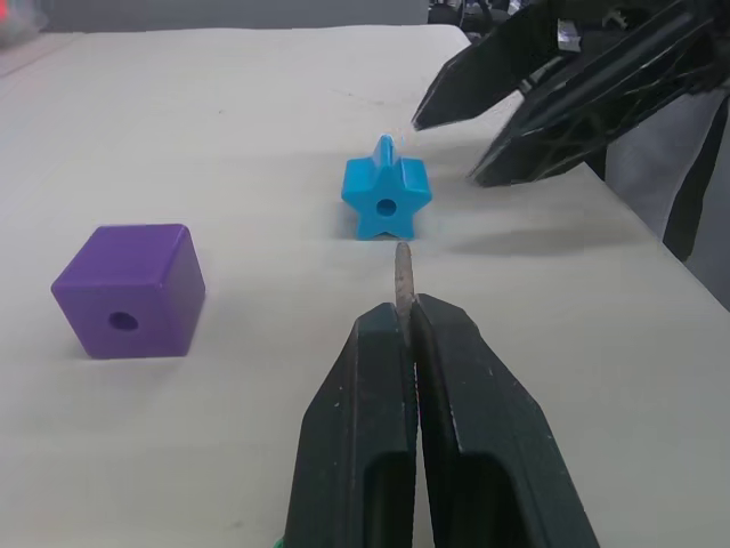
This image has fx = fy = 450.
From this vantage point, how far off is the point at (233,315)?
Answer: It's about 5.9 inches away.
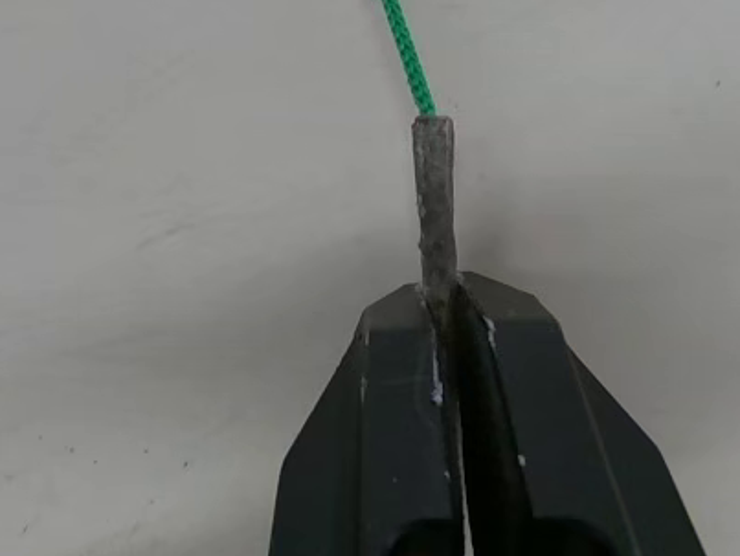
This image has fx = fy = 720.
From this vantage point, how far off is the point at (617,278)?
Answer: It's about 4.0 inches away.
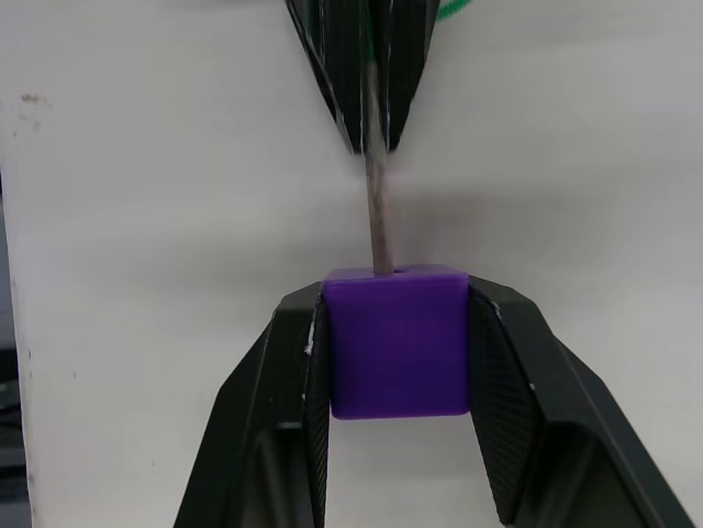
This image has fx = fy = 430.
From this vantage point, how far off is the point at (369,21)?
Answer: It's about 3.3 inches away.
